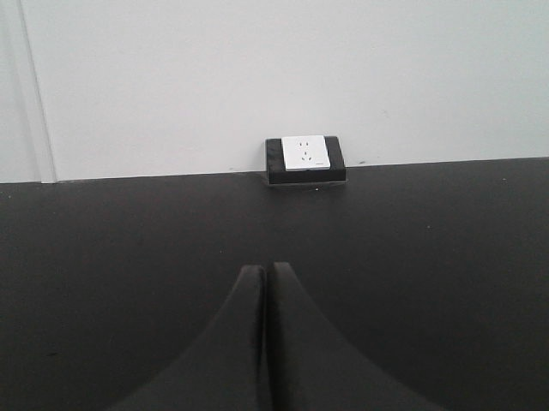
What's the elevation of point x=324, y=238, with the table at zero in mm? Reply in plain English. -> Measured up from the table, point x=324, y=238 is at 0 mm.
